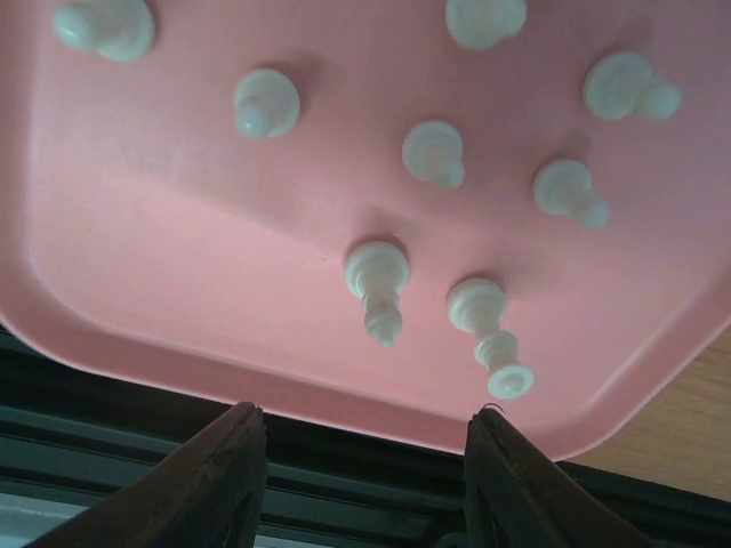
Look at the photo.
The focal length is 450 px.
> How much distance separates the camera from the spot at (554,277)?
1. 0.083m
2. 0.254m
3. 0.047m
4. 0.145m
4
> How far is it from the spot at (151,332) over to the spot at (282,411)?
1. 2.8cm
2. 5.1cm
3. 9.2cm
2
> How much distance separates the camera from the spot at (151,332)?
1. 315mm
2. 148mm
2
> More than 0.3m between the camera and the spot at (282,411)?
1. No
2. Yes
1
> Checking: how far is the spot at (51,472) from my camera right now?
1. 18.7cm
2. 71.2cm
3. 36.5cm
1
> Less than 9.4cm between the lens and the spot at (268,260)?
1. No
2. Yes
1
